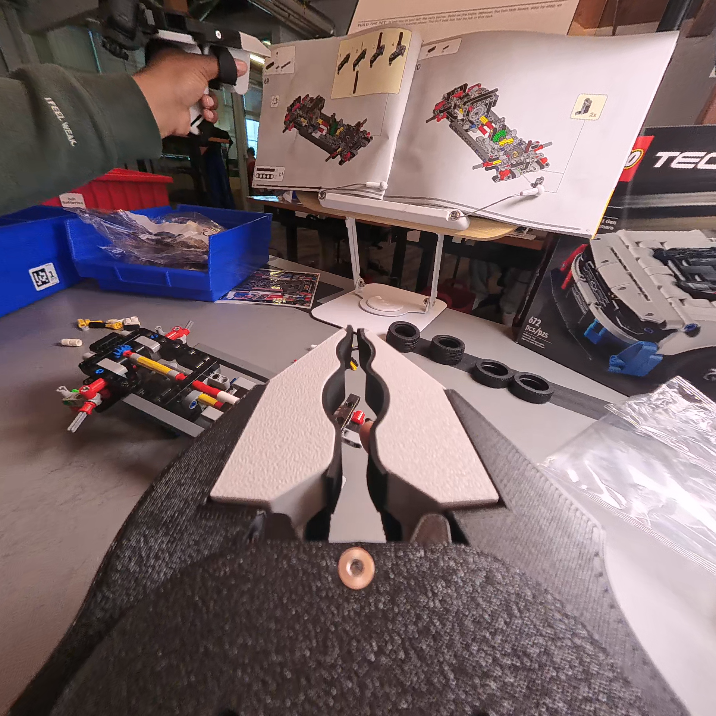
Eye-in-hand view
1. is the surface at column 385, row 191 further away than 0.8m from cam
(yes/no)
No
